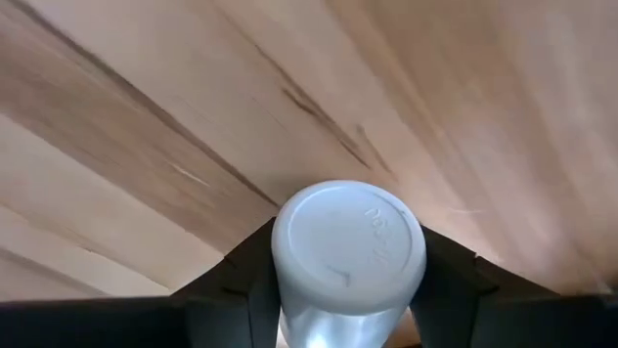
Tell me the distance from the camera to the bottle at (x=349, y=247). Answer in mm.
78 mm
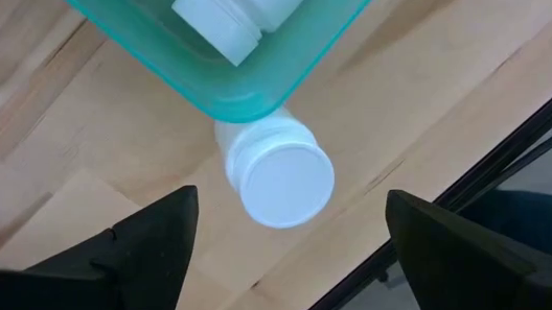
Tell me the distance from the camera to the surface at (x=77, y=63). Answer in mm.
152 mm
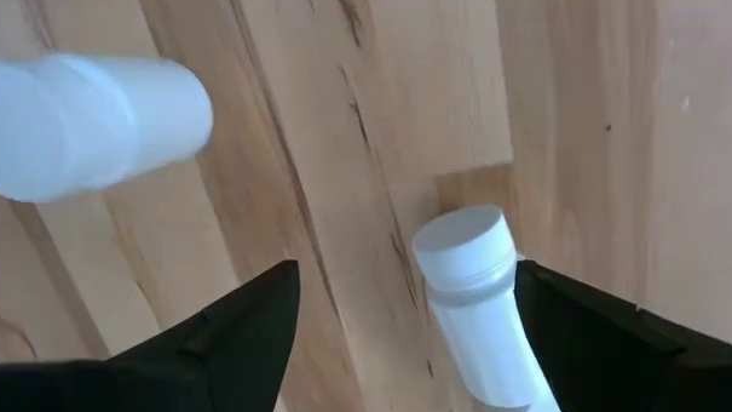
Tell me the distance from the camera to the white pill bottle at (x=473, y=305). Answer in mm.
135 mm
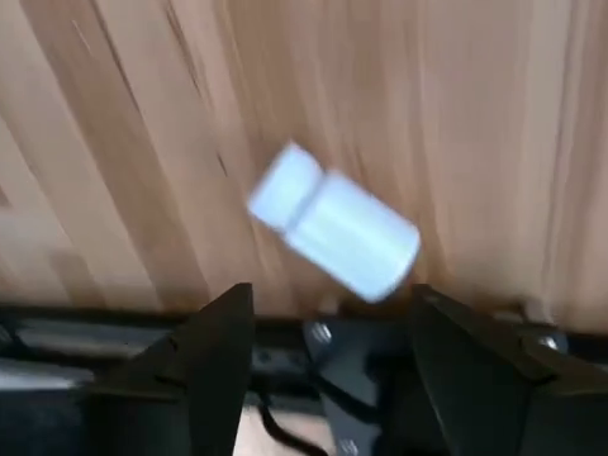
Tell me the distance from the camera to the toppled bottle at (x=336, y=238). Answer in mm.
170 mm
